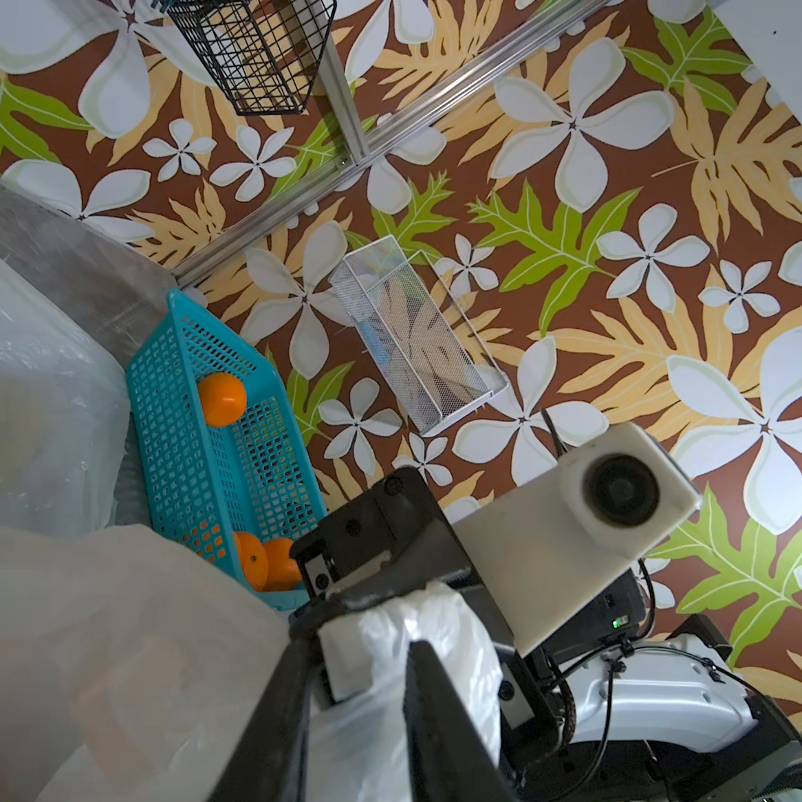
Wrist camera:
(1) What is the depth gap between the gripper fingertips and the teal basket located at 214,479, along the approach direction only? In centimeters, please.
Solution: Around 28.9 centimeters
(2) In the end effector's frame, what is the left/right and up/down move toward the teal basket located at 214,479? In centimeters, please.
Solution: 12.9 centimeters left, 15.8 centimeters down
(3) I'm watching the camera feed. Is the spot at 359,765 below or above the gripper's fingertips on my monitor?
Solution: Below
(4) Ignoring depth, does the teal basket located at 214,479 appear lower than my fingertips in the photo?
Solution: No
